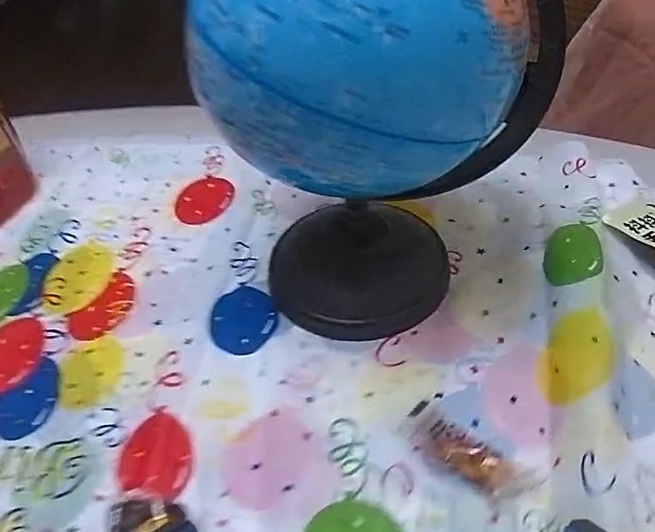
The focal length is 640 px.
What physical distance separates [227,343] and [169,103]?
1852 mm

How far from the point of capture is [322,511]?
0.812ft

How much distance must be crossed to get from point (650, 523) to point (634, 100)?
0.489 metres

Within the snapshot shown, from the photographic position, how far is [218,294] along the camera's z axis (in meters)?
0.340

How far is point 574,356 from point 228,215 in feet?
0.717

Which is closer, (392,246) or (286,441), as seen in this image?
(286,441)

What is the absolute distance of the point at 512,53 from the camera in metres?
0.214

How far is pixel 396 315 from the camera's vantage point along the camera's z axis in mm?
312

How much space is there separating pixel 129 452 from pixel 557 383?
0.198 metres

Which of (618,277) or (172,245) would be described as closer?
(618,277)

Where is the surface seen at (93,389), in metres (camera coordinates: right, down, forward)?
(-0.119, 0.058, 0.303)

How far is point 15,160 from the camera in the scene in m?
0.407

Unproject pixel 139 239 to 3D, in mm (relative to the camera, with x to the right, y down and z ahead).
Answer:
(-115, -19, 382)

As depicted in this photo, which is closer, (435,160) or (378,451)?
(435,160)

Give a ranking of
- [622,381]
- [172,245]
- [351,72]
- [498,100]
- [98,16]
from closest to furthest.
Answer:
[351,72]
[498,100]
[622,381]
[172,245]
[98,16]

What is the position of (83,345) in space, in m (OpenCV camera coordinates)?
(-0.132, 0.038, 0.325)

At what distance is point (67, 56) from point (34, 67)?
15.0 cm

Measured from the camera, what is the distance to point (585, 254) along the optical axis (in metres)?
0.308

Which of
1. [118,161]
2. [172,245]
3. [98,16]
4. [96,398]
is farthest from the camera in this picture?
[98,16]

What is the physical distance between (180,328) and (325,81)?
0.171 meters

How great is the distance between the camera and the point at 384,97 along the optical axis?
204 mm

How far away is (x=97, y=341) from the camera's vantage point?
32.6 cm

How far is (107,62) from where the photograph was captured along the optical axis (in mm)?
2315
